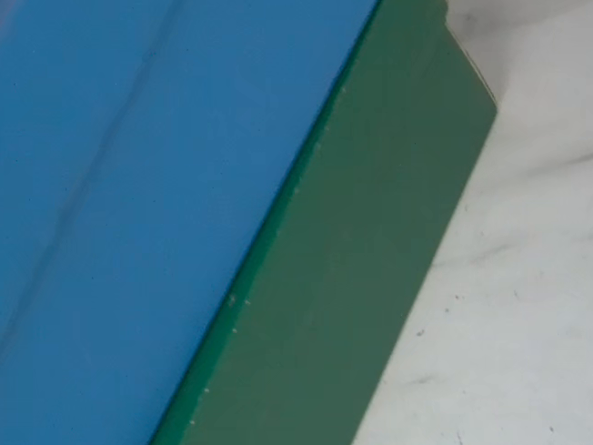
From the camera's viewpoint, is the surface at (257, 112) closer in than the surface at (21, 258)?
No
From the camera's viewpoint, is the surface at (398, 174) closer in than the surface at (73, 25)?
No
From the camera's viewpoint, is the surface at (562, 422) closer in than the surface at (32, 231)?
No
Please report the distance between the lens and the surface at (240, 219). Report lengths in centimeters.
22.3 cm
